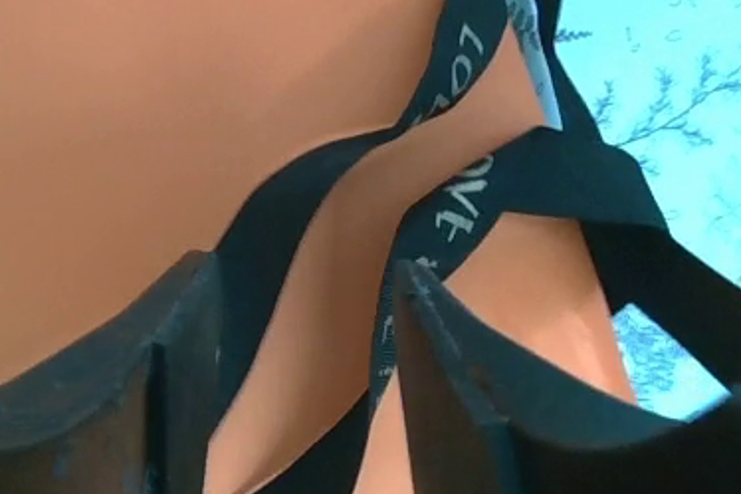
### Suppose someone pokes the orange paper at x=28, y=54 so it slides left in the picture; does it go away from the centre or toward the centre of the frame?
away from the centre

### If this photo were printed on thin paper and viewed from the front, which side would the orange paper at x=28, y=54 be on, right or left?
left

